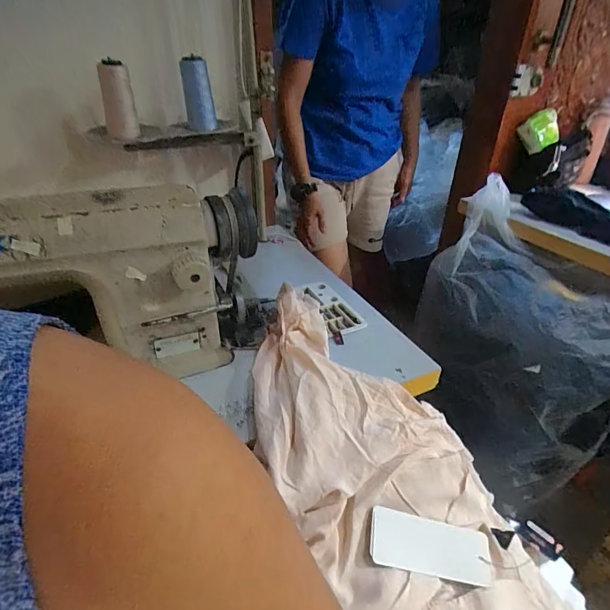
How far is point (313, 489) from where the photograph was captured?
38.7 centimetres

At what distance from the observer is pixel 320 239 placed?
1265 millimetres

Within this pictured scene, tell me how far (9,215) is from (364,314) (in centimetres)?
48.6

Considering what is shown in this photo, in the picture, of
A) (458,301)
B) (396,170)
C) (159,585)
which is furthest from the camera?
(396,170)

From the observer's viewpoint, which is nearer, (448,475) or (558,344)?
(448,475)

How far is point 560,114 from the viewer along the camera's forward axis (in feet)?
4.73

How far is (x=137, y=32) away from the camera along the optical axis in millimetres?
673

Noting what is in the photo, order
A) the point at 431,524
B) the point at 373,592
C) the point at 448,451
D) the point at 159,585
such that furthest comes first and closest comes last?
1. the point at 448,451
2. the point at 431,524
3. the point at 373,592
4. the point at 159,585

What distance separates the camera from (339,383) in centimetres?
47.9

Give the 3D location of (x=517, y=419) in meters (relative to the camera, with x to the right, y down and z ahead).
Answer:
(0.482, 0.259, 0.900)

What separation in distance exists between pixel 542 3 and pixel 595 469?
1.26 meters

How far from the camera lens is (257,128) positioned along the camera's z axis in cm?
77.2

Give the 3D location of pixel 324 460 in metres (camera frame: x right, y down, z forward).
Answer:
(0.020, 0.159, 0.405)

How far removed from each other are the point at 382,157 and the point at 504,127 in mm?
421

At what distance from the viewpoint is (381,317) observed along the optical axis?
2.129 ft

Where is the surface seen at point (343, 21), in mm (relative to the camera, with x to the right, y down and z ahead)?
(77, -562, 785)

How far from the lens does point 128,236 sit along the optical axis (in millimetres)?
433

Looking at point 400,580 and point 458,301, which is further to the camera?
point 458,301

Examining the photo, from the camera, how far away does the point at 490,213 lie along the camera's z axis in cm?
114.2

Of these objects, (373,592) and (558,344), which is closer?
(373,592)

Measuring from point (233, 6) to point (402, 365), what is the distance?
694mm

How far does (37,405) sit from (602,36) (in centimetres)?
192.5

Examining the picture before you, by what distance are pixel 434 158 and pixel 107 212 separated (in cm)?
196.1
